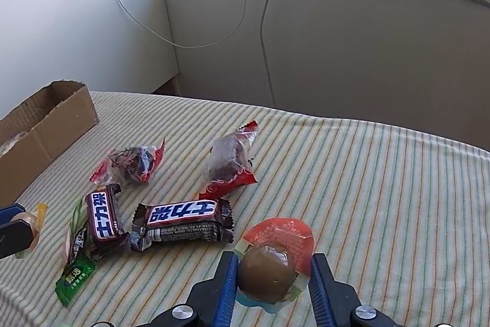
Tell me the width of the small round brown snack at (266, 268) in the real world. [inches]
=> About 0.9 inches.
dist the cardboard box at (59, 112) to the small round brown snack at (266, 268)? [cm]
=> About 34.3 centimetres.
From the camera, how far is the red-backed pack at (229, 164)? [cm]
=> About 21.1 centimetres.
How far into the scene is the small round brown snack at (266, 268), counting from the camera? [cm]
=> About 11.0 centimetres.
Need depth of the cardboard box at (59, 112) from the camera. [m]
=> About 0.268 metres.
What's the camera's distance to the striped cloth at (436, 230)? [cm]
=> About 19.3 centimetres.
